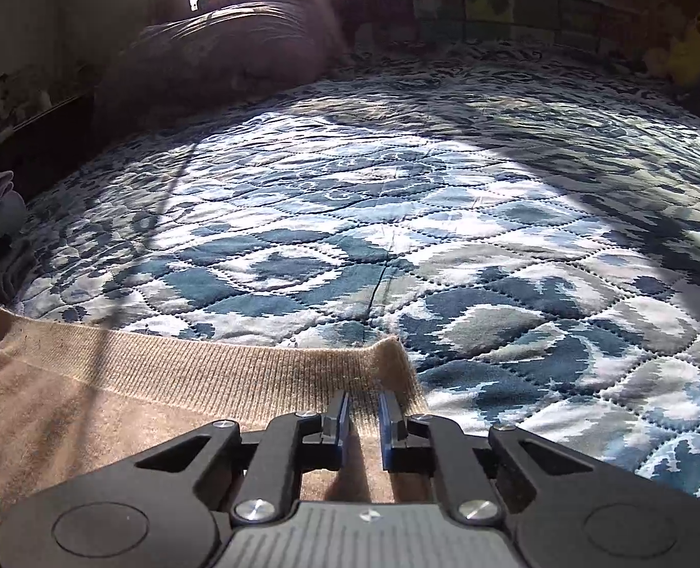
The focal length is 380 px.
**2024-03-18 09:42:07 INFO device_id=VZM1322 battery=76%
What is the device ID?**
VZM1322

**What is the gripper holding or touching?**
The gripper's fingertips are at the ribbed edge of a tan knitted garment, though it's not clear whether they are gripping it.

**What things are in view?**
A patterned quilted bedspread, a tan knitted garment, a dark rounded shape at the back, a patterned multicoloured surface behind the bed, and a gripper.

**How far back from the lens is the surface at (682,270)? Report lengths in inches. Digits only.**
7.6

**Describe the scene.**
A tan knitted garment lies on a bed covered with a blue, white and grey quilted bedspread. Bright sunlight falls across the middle of the bed, leaving the edges and background in shadow. A dark two-fingered gripper reaches in from the bottom of the view.

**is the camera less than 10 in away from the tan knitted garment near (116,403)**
Yes.

